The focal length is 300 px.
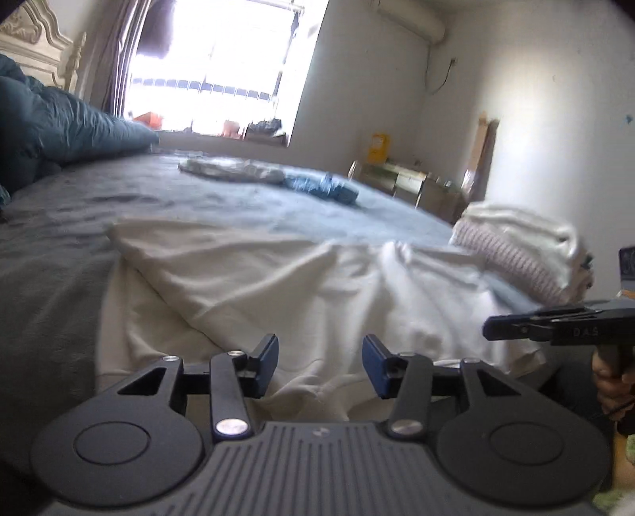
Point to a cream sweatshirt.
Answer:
(302, 278)

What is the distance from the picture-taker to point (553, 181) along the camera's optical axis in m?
1.44

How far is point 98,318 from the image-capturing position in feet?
0.63

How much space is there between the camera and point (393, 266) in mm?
393

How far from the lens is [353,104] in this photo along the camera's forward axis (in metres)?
2.33

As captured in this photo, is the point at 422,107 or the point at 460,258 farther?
the point at 422,107

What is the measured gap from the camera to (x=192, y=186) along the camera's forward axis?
0.71m

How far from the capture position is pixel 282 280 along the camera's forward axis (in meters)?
0.28

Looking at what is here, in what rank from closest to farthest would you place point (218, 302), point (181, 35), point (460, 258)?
point (218, 302) → point (460, 258) → point (181, 35)

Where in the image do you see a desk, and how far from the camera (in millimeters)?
(413, 183), 2066 millimeters

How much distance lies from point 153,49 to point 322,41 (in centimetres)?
146.1

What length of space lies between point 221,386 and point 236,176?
0.90m

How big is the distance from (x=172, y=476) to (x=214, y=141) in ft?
8.04

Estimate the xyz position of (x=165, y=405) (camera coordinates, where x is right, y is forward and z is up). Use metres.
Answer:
(-0.038, 0.060, -0.033)

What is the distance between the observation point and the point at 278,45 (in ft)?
8.07

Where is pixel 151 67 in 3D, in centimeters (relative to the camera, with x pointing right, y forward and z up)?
(-168.6, 206.8, 204.6)

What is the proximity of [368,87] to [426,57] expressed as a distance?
33.93 inches

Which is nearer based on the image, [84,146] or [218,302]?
[218,302]

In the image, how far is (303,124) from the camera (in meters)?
2.28
